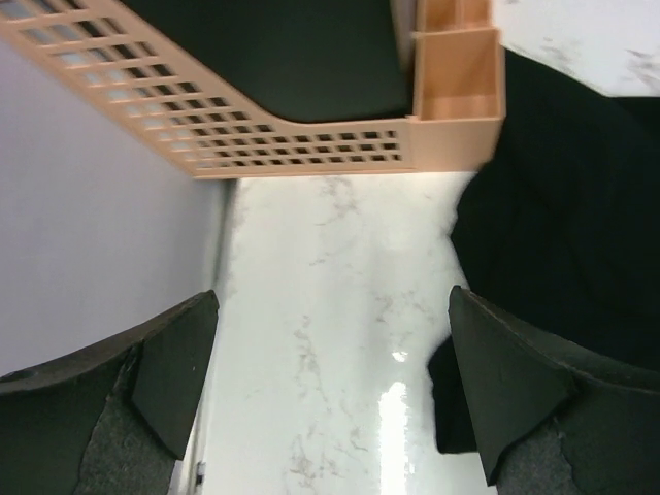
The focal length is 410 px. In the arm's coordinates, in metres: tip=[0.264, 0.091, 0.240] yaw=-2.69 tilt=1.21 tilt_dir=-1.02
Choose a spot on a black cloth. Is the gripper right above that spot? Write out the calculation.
Black cloth: at (555, 236)
Where the gripper would land: (403, 347)
Gap right in the picture ~ 0.130 m
Gap up in the picture ~ 0.083 m
Picture right, in the arm's axes = (cos(yaw), sin(yaw)) = (cos(-2.69), sin(-2.69)) = (-0.900, -0.436)
Picture up, in the arm's axes = (-sin(yaw), cos(yaw)) = (0.436, -0.900)
Move = gap right * picture right + gap up * picture up = 0.130 * (-0.900, -0.436) + 0.083 * (0.436, -0.900) = (-0.081, -0.131) m
New position = tip + move = (0.264, 0.091) + (-0.081, -0.131) = (0.183, -0.040) m
Distance to move = sqrt((-0.081)**2 + (-0.131)**2) = 0.154 m
Lined up (within 0.02 m)? 0.154 >= 0.02, so no
